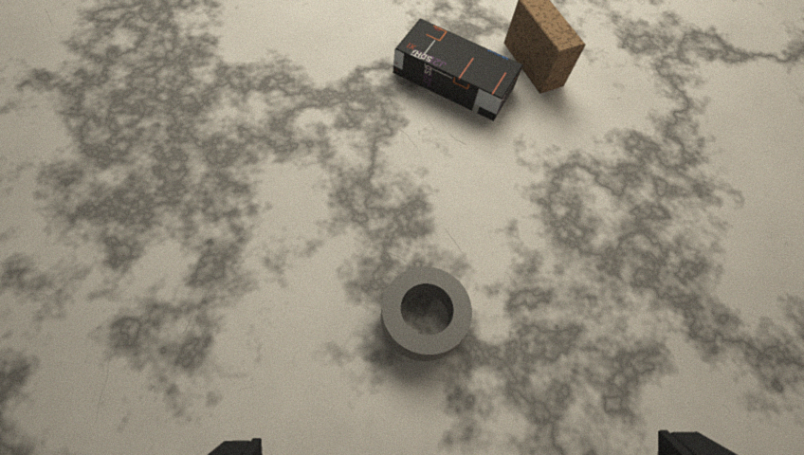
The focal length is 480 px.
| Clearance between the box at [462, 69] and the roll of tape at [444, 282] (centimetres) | 14 cm |
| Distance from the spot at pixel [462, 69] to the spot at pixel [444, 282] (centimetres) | 17 cm |
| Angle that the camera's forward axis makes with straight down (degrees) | 27° |
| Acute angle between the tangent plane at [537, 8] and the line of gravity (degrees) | 90° |
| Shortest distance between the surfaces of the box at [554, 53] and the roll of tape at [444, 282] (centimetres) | 19 cm |
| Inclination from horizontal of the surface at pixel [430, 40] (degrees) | 0° |
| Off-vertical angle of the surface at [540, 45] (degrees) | 0° |
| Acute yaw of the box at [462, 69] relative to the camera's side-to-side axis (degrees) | 29° |
